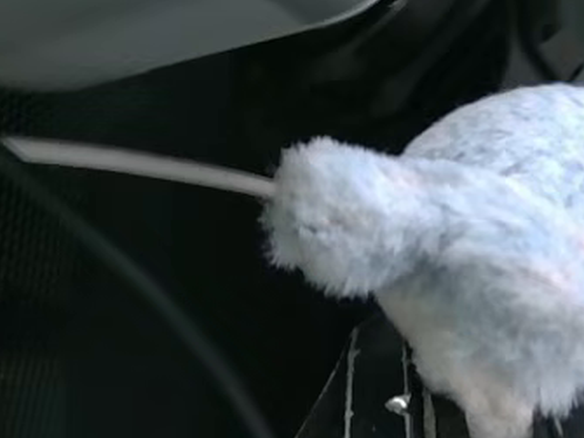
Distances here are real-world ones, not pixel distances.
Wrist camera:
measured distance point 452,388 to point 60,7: 7 cm
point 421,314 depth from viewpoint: 7 cm
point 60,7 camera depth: 9 cm
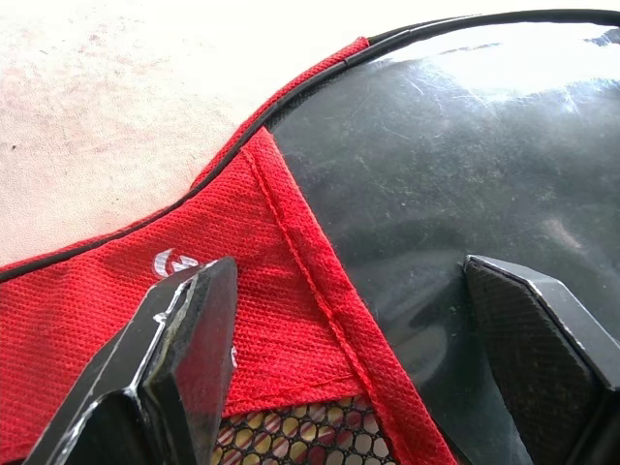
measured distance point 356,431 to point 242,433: 3 cm
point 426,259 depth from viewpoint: 10 cm
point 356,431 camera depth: 9 cm
